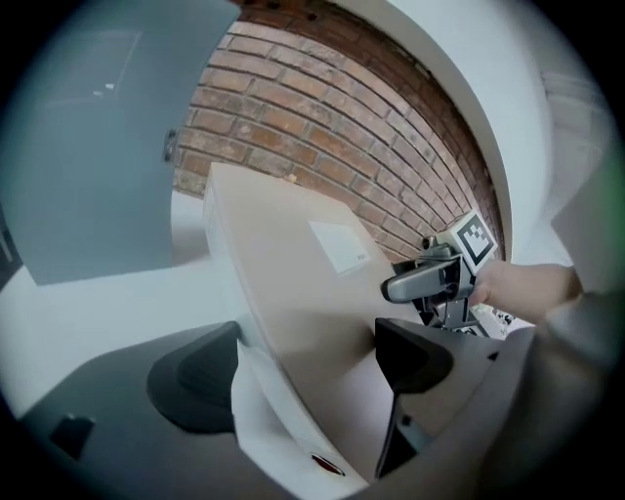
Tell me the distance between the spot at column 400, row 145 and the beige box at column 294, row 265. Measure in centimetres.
about 53.5 cm
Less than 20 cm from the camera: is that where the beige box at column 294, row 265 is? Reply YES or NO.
YES
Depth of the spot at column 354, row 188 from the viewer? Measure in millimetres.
about 430 mm
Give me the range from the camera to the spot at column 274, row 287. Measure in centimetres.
about 7.0 cm
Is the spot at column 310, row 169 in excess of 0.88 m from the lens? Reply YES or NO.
NO
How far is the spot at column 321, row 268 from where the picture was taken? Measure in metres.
about 0.096 m
